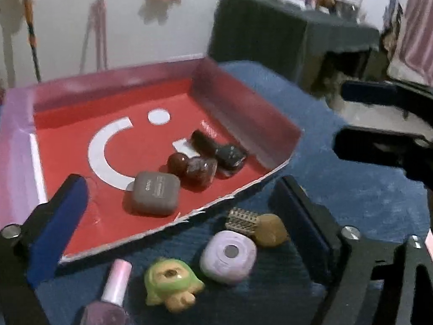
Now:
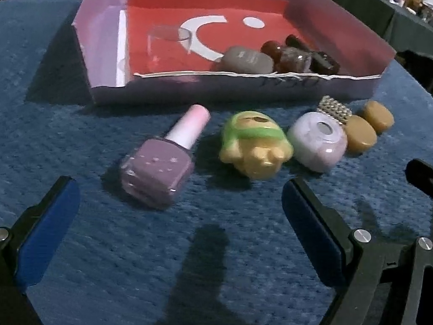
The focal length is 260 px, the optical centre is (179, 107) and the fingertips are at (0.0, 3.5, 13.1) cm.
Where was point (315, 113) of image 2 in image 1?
[223, 232]
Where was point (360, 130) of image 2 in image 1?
[269, 229]
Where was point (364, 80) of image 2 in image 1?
[270, 175]
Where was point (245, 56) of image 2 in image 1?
[151, 188]
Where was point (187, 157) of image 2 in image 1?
[123, 312]
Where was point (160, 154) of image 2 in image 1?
[103, 315]
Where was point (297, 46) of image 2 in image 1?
[202, 146]
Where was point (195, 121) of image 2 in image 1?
[120, 277]
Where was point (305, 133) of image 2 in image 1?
[214, 262]
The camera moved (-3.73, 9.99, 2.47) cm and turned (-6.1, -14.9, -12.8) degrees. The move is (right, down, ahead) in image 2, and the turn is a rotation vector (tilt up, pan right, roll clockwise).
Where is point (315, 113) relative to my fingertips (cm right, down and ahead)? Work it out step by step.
Same point in image 1: (223, 232)
Lens distortion: too large to triangulate
Depth by eye ≈ 18.3 cm
Right of the camera ≈ 10.6 cm
Down from the camera ≈ 0.5 cm
From the fingertips = (right, down, depth) - fingertips = (10.6, 0.5, 18.3) - (0.0, 3.5, 13.1) = (10.6, -3.0, 5.2) cm
Between the fingers? no
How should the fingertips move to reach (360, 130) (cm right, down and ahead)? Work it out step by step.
Same point in image 1: (269, 229)
Lens distortion: too large to triangulate
Depth by eye ≈ 18.3 cm
Right of the camera ≈ 15.5 cm
Down from the camera ≈ 2.0 cm
From the fingertips = (right, down, depth) - fingertips = (15.5, 2.0, 18.3) - (0.0, 3.5, 13.1) = (15.5, -1.5, 5.2) cm
Between the fingers? no
